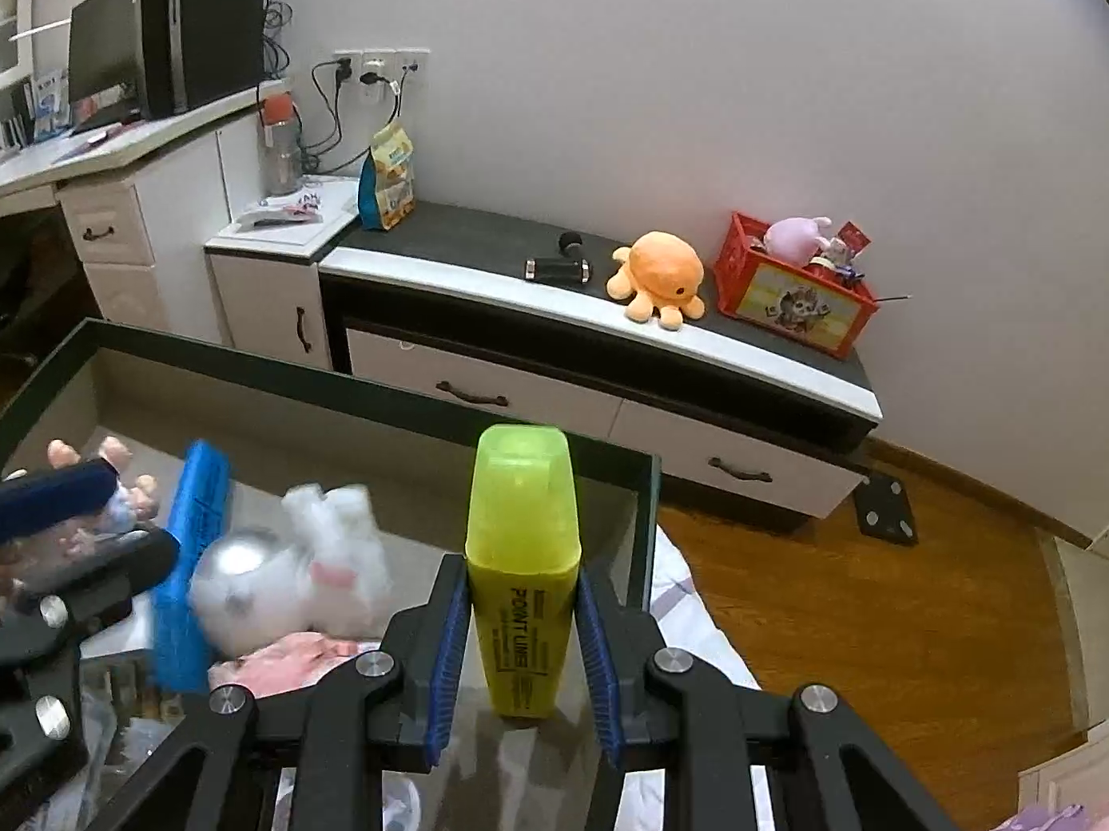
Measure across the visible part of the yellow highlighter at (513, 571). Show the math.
True size ≈ 2.4 cm
Edge pixels: (467, 567), (577, 578)
Apparent size = √((577 − 467)² + (578 − 567)²) = 111 px
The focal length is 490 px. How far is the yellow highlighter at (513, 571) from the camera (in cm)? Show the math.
Distance from the camera = focal length × true size / apparent size = 490 × 2.4 / 111 = 10.6 cm
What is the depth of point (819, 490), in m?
0.954
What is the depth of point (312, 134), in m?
0.970
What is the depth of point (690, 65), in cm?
72.1
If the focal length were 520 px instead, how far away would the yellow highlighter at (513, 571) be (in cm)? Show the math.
Distance from the camera = focal length × true size / apparent size = 520 × 2.4 / 111 = 11.2 cm
